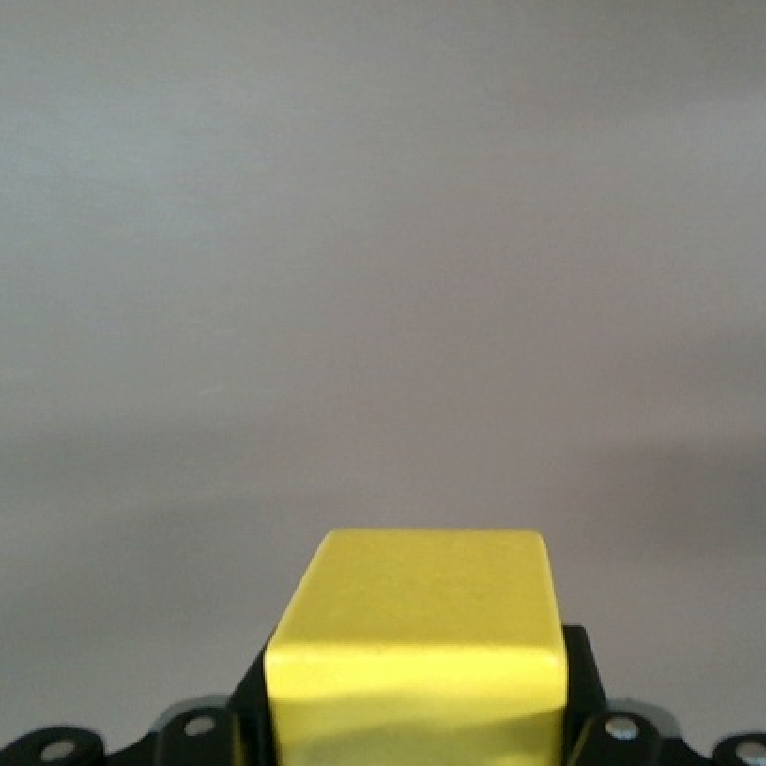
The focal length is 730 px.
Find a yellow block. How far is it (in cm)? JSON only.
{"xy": [417, 652], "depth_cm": 11.9}
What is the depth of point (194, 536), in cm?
38.5
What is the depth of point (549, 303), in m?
0.355
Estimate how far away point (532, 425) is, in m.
0.369
